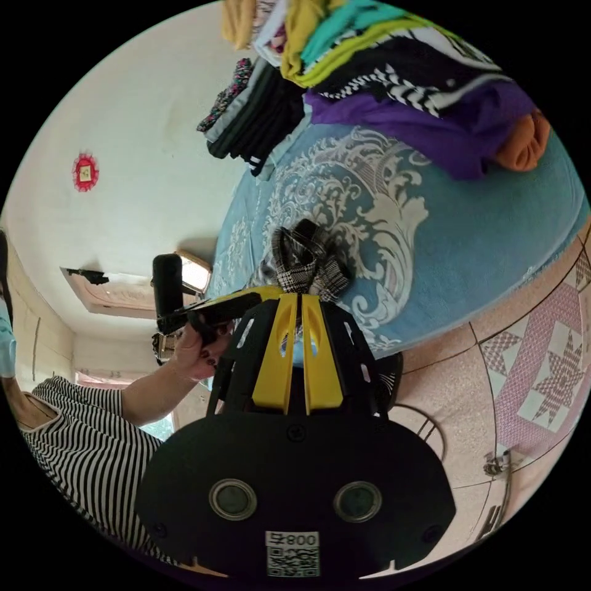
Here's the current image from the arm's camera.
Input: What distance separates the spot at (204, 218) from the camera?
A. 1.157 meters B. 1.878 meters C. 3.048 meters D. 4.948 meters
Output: A
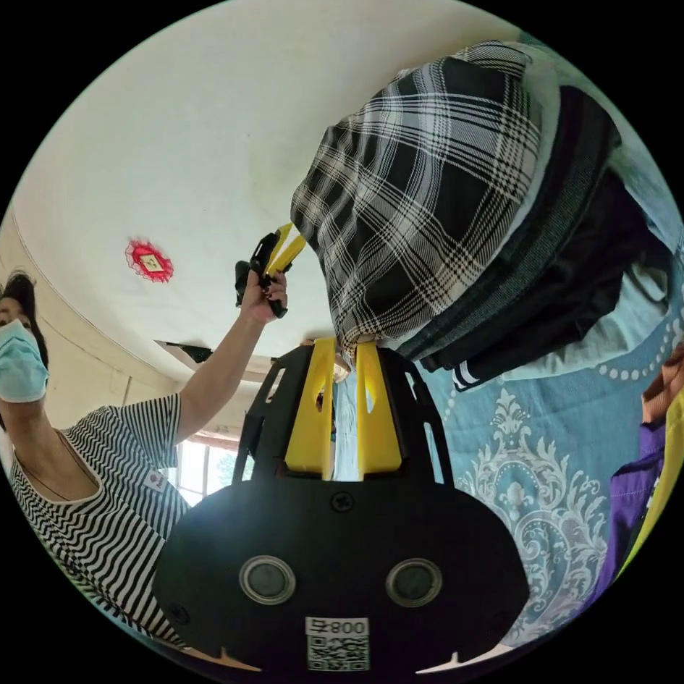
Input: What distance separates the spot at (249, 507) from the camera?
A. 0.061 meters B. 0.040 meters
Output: B
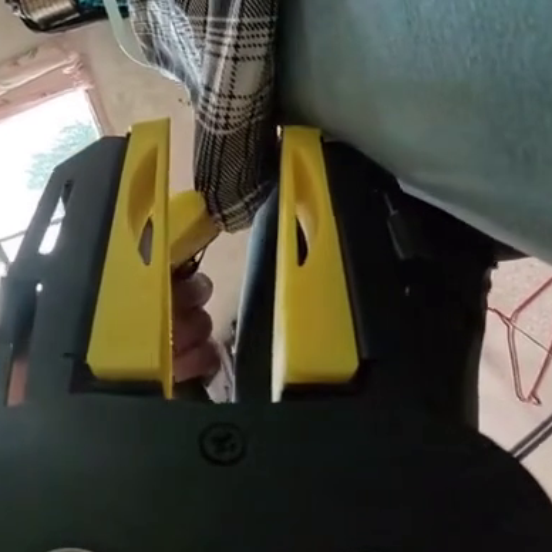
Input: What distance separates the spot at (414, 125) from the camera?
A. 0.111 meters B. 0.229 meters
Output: A
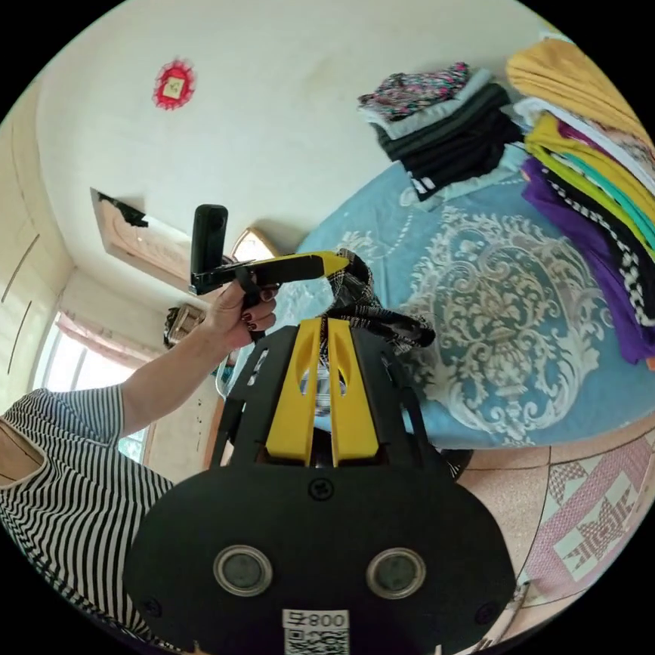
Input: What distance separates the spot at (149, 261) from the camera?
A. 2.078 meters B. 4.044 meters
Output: A
